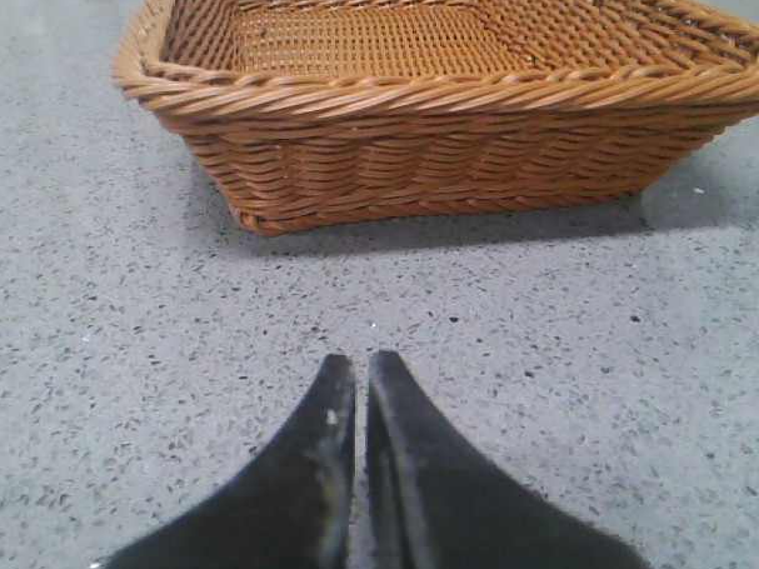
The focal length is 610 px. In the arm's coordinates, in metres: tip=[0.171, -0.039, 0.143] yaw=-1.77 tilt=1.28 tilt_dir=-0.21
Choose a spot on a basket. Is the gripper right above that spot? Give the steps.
Basket: pixel (331, 100)
Spot straight below the gripper: (346, 532)
Gap right in the picture ~ -0.008 m
Gap up in the picture ~ 0.097 m
Picture right, in the arm's axes = (cos(yaw), sin(yaw)) = (cos(-1.77), sin(-1.77)) = (-0.198, -0.980)
Picture up, in the arm's axes = (-sin(yaw), cos(yaw)) = (0.980, -0.198)
Move = gap right * picture right + gap up * picture up = -0.008 * (-0.198, -0.980) + 0.097 * (0.980, -0.198) = (0.097, -0.011) m
Goal = tip + move = (0.171, -0.039) + (0.097, -0.011) = (0.268, -0.050) m
Distance to move = sqrt(0.097**2 + (-0.011)**2) = 0.098 m
Lined up (within 0.02 m)? 0.098 >= 0.02, so no
